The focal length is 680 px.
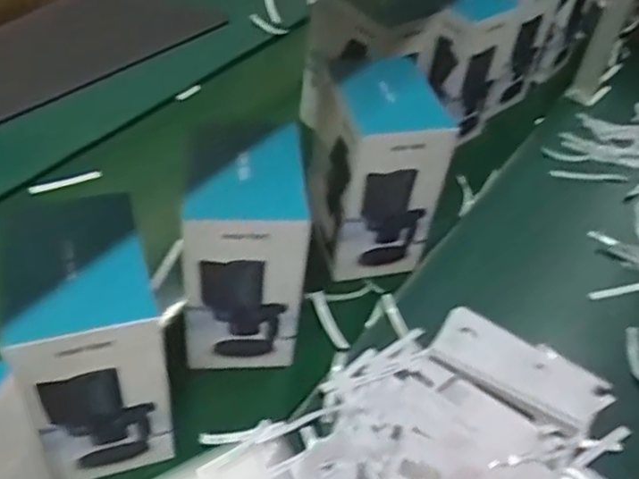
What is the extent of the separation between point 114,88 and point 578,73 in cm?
79.3

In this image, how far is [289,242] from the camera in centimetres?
62.9

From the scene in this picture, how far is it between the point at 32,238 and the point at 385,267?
1.470 ft

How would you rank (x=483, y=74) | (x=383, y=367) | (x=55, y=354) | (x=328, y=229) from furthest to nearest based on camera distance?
1. (x=483, y=74)
2. (x=328, y=229)
3. (x=383, y=367)
4. (x=55, y=354)

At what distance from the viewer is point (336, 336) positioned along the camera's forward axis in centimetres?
82.1

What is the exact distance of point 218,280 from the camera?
659mm

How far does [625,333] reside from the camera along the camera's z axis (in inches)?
34.32

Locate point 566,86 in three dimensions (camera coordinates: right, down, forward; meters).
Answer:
(0.448, -0.278, 1.242)

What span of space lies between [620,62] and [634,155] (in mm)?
287

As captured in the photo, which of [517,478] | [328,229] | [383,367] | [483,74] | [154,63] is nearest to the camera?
[517,478]

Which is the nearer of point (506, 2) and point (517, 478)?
point (517, 478)

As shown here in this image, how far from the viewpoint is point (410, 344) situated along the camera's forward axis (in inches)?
31.94

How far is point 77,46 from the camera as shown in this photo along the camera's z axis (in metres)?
1.16

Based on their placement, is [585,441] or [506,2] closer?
[585,441]

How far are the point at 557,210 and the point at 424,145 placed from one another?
0.38m

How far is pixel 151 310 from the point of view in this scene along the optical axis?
0.52 m

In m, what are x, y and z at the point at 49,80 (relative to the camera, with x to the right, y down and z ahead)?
(-0.437, -0.257, 1.106)

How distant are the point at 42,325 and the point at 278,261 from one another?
0.22 meters

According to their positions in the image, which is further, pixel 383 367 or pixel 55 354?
pixel 383 367

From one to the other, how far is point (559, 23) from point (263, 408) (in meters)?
0.77

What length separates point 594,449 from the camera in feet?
2.42

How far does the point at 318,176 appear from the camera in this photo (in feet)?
2.84

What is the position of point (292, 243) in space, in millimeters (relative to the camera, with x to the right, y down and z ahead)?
(-25, 4, 632)
